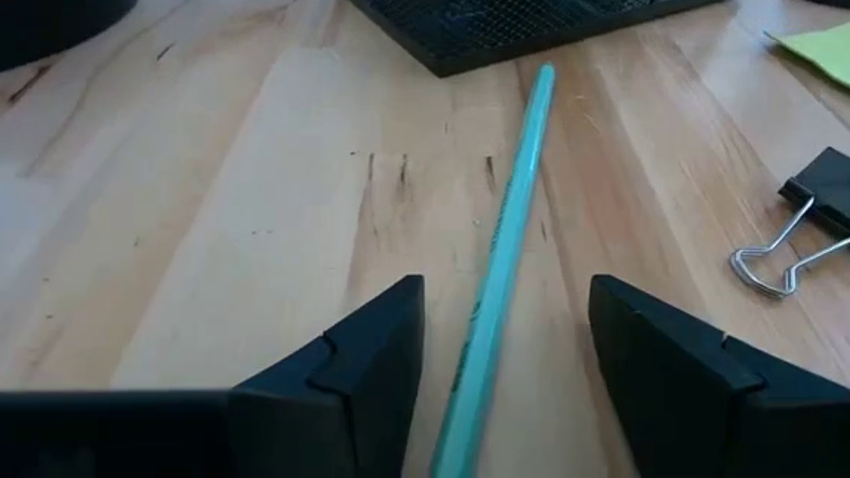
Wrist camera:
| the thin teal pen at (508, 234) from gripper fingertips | 1.5 centimeters |
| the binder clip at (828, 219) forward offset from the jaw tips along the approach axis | 1.1 centimeters |
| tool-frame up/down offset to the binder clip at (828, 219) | up 1.5 centimeters |
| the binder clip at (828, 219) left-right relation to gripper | right |
